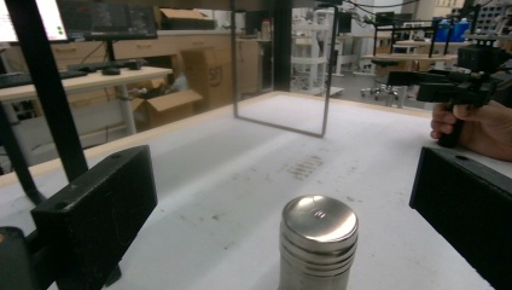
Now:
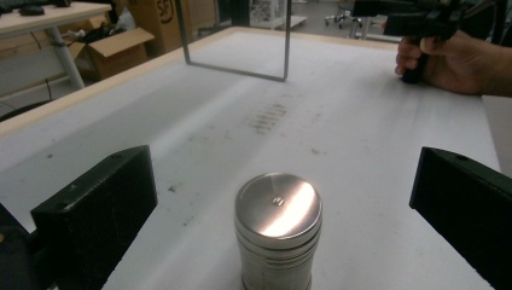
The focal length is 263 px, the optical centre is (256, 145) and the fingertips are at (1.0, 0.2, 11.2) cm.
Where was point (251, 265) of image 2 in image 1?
[291, 272]
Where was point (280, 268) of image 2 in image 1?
[318, 275]
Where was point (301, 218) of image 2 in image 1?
[339, 228]
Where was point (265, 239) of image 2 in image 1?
[306, 241]
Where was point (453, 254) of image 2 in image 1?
out of view
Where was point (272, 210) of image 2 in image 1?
[314, 220]
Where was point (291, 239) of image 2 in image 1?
[330, 244]
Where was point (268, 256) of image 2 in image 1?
[308, 260]
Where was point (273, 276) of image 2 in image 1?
[311, 284]
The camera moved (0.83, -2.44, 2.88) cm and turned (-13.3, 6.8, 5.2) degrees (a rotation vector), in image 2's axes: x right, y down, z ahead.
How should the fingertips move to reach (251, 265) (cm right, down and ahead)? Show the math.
Match in image 1: (291, 272)
Lens distortion: small
With the camera's turn undone = (291, 272) rotated by (13.3, -6.8, -5.2) degrees = (266, 200)
Shift in y = 200 - 265 = -65 px
Pixels from centre = 200 - 145 = 55 px
Depth = (focal length · move down - pixels from centre · move ahead) / shift = (263 · (-2.44) - 55 · 2.88) / (-65) = (-641.72 - 158.4) / (-65) = -800.12 / (-65) = 12.3 cm
Right of the camera = (x - centre x) · depth / focal length = (251 - 256) · 12.3 / 263 = -0.2 cm
Down from the camera = (y - centre y) · depth / focal length = (265 - 145) · 12.3 / 263 = 5.6 cm
Offset = (right, down, depth) - fingertips = (-0.2, 5.6, 12.3) - (1.0, 0.2, 11.2) = (-1.2, 5.4, 1.1) cm
If I closed now, would that point be between the fingertips? no
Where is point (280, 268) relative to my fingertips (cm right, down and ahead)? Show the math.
Match in image 1: (318, 275)
Lens distortion: small
With the camera's turn undone = (318, 275) rotated by (13.3, -6.8, -5.2) degrees = (290, 200)
Shift in y = 200 - 268 = -68 px
Pixels from centre = 200 - 145 = 55 px
Depth = (focal length · move down - pixels from centre · move ahead) / shift = (263 · (-2.44) - 55 · 2.88) / (-68) = (-641.72 - 158.4) / (-68) = -800.12 / (-68) = 11.8 cm
Right of the camera = (x - centre x) · depth / focal length = (280 - 256) · 11.8 / 263 = 1.1 cm
Down from the camera = (y - centre y) · depth / focal length = (268 - 145) · 11.8 / 263 = 5.5 cm
Offset = (right, down, depth) - fingertips = (1.1, 5.5, 11.8) - (1.0, 0.2, 11.2) = (0.1, 5.3, 0.6) cm
If I closed now, would that point be between the fingertips? no
